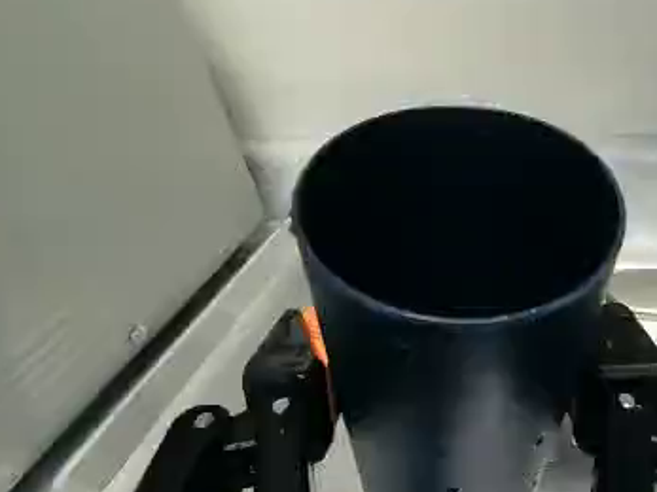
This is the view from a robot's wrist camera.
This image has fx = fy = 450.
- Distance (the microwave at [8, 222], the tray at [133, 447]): 171 mm.
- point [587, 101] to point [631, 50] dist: 55 mm.
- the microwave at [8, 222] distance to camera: 325 mm.
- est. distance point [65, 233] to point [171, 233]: 84 mm.
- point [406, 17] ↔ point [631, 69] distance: 203 mm.
